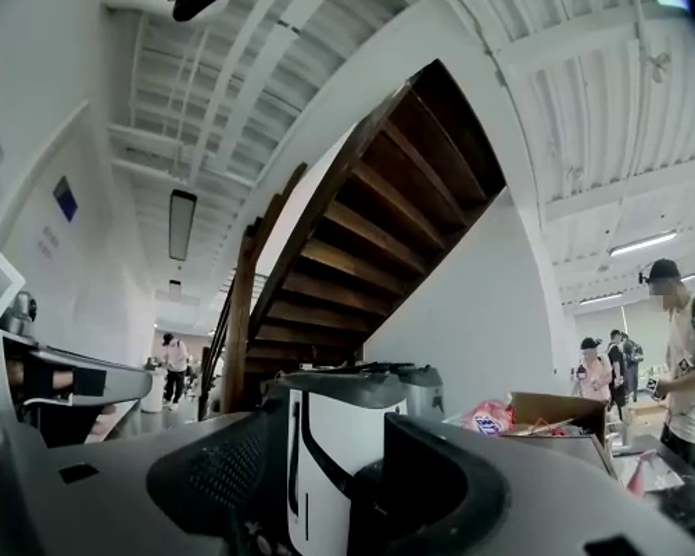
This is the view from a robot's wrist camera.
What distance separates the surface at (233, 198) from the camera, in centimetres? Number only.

197

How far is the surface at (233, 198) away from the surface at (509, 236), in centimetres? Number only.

264

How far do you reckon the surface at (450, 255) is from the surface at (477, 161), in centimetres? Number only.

87

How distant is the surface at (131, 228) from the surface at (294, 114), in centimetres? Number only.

239

